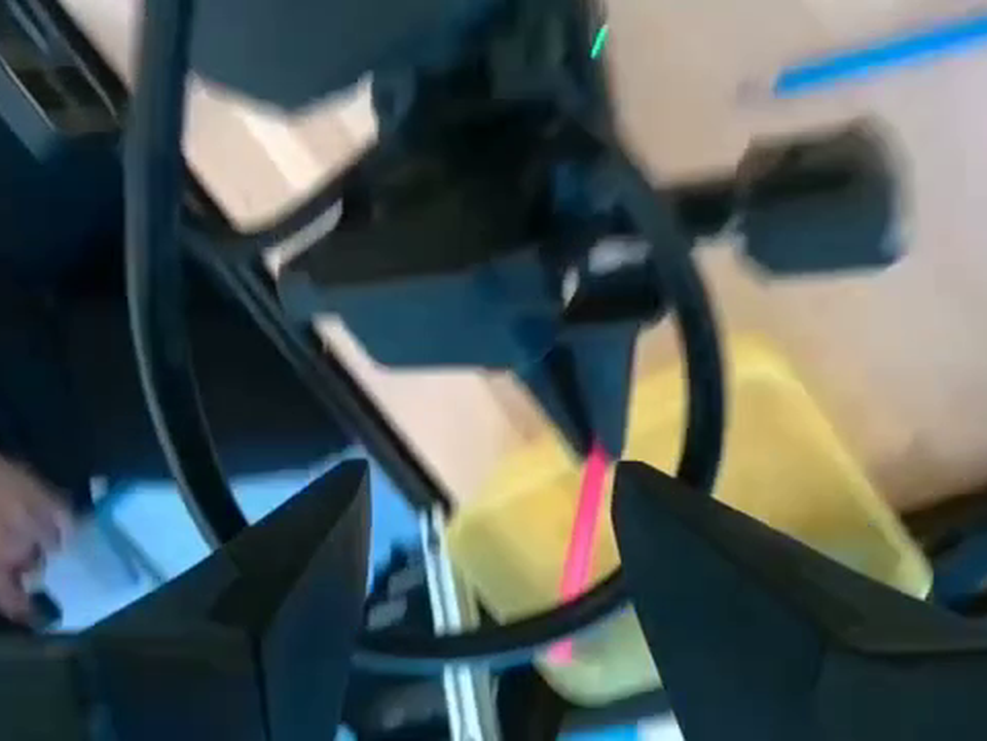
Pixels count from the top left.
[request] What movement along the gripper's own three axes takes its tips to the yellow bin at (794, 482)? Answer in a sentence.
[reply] The hand-frame displacement from the fingertips to the yellow bin is 16.8 centimetres to the right, 11.6 centimetres down and 19.7 centimetres forward.
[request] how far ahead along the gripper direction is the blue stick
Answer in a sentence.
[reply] The gripper's remaining advance to be level with the blue stick is 17.0 centimetres.
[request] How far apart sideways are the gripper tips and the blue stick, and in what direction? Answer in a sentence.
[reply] In the left-right direction, the blue stick is displaced from the claw by 17.5 centimetres to the right.
